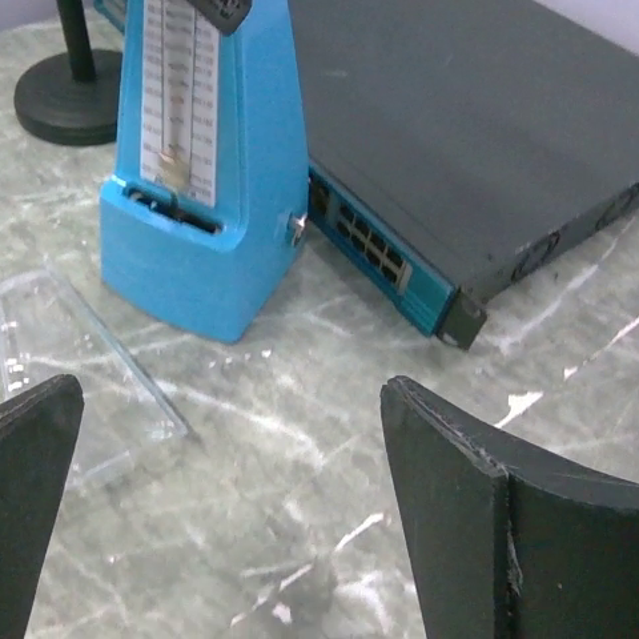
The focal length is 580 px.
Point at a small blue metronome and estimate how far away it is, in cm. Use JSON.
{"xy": [205, 192], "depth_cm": 27.1}
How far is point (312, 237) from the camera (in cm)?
36.8
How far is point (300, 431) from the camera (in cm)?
28.8
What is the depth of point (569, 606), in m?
0.063
